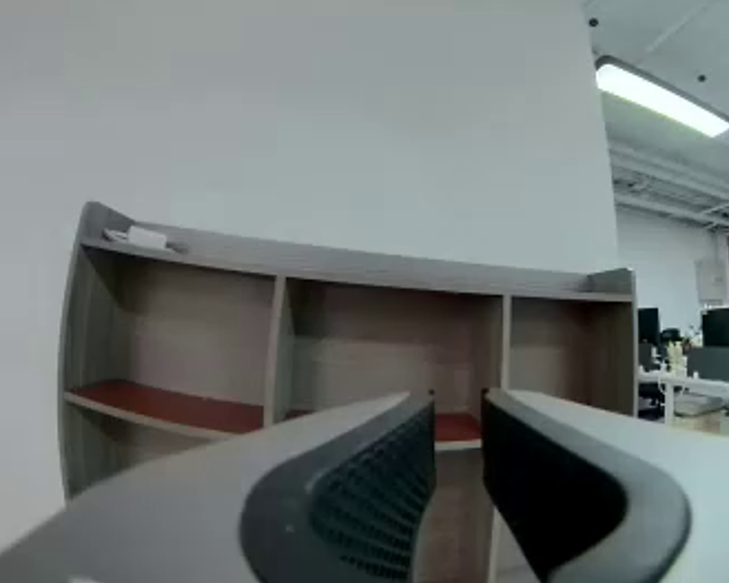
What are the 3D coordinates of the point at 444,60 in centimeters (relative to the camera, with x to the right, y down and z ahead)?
(15.1, -49.8, 59.9)

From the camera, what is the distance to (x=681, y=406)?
6.414ft

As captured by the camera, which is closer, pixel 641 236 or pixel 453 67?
pixel 453 67

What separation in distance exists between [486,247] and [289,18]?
0.65 metres

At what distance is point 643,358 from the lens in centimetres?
236.9

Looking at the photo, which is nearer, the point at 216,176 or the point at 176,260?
the point at 176,260

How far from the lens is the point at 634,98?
122.4 cm

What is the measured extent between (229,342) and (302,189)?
274 millimetres

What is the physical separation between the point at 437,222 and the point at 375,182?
13.2cm

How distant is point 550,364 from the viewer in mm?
564

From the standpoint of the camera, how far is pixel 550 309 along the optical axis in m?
0.57

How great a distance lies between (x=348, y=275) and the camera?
0.43 metres

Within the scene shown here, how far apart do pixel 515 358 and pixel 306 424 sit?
551 millimetres

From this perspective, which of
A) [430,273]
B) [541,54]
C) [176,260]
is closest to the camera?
[176,260]

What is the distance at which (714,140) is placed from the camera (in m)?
1.81

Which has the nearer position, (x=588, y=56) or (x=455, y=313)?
(x=455, y=313)

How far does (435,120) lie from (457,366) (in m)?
0.47

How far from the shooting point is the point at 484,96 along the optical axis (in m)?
0.60

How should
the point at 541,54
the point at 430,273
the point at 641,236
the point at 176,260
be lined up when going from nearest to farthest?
1. the point at 176,260
2. the point at 430,273
3. the point at 541,54
4. the point at 641,236

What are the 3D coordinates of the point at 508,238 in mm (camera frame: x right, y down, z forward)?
(266, -95, 576)

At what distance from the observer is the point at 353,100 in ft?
1.91

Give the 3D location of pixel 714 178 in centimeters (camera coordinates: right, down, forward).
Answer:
(394.8, -115.5, 231.8)

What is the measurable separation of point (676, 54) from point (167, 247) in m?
2.76
